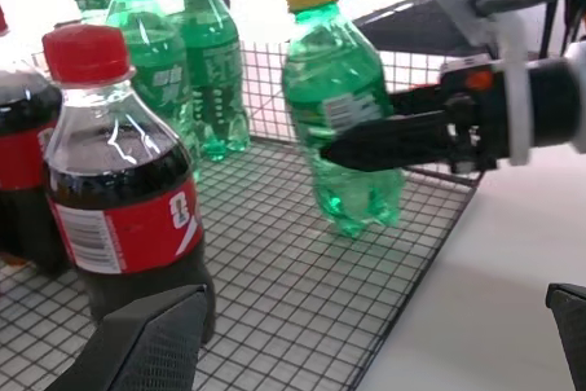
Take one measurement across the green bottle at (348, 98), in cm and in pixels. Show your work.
Physical size ≈ 5.9 cm
Endpoints: (287, 110), (386, 91)
Size in pixels = √((386 - 287)² + (110 - 91)²) = 101 px
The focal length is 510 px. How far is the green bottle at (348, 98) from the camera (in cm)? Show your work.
Depth = focal length × physical size / size in pixels = 510 × 5.9 / 101 = 29.8 cm
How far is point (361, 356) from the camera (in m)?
0.268
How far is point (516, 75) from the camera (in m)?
0.257
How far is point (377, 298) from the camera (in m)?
0.305
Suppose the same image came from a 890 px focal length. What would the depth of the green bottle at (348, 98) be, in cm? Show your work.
Depth = focal length × physical size / size in pixels = 890 × 5.9 / 101 = 52.0 cm
